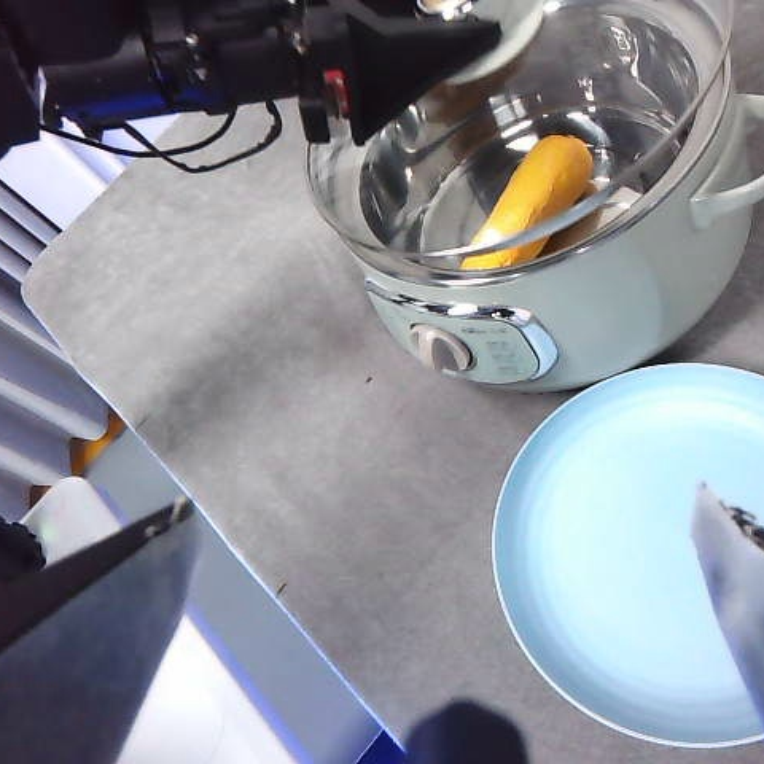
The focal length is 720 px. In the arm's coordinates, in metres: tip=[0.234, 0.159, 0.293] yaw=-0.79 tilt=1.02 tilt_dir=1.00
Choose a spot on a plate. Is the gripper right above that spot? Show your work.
Plate: at (602, 559)
Spot straight below the gripper: (630, 737)
Gap right in the picture ≈ -0.005 m
Gap up in the picture ≈ 0.090 m
Picture right, in the arm's axes = (cos(yaw), sin(yaw)) = (cos(-0.79), sin(-0.79)) = (0.704, -0.710)
Picture up, in the arm's axes = (-sin(yaw), cos(yaw)) = (0.710, 0.704)
Move = gap right · picture right + gap up · picture up = -0.005 · (0.704, -0.710) + 0.090 · (0.710, 0.704) = (0.060, 0.067) m
Goal = tip + move = (0.234, 0.159) + (0.060, 0.067) = (0.294, 0.226) m
Distance to move = √(0.060² + 0.067²) = 0.090 m
Lined up (within 0.02 m)? 0.090 ≥ 0.02, so no
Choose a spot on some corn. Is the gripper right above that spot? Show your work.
Corn: at (529, 199)
Spot straight below the gripper: (630, 737)
Gap right in the picture ≈ -0.015 m
Gap up in the picture ≈ 0.286 m
Picture right, in the arm's axes = (cos(yaw), sin(yaw)) = (cos(-0.79), sin(-0.79)) = (0.704, -0.710)
Picture up, in the arm's axes = (-sin(yaw), cos(yaw)) = (0.710, 0.704)
Move = gap right · picture right + gap up · picture up = -0.015 · (0.704, -0.710) + 0.286 · (0.710, 0.704) = (0.192, 0.212) m
Goal = tip + move = (0.234, 0.159) + (0.192, 0.212) = (0.426, 0.371) m
Distance to move = √(0.192² + 0.212²) = 0.286 m
Lined up (within 0.02 m)? 0.286 ≥ 0.02, so no
